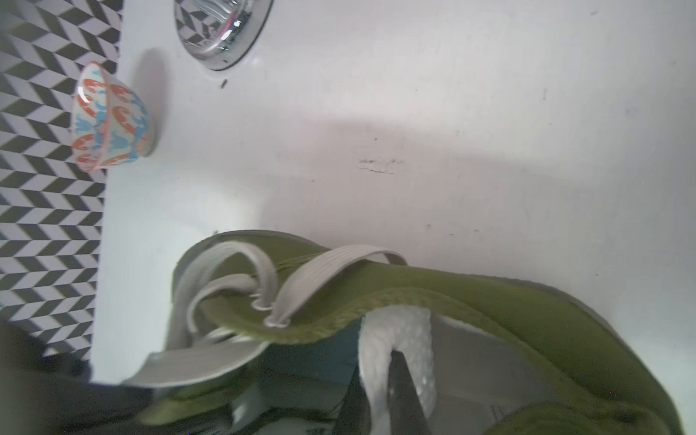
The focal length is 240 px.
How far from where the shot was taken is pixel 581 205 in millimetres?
123

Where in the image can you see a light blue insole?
[319,364]

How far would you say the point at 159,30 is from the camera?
0.337 meters

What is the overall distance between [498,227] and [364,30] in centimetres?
16.4

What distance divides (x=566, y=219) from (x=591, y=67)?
7.3 cm

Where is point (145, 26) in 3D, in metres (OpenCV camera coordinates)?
(-0.312, -0.269, 0.357)

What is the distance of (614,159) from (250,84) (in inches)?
11.10

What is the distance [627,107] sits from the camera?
0.117m

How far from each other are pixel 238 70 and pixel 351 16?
0.135 m

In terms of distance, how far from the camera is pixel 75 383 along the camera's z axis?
0.250 feet

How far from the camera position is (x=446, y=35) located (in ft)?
0.514

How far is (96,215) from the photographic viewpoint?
16.73 inches

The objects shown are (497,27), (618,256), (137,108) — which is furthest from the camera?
(137,108)

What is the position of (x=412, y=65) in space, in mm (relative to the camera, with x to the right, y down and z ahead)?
(38, -101, 166)

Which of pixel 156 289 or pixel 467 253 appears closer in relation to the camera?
pixel 467 253

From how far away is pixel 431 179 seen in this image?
0.515 ft

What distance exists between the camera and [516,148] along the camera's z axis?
0.137 meters
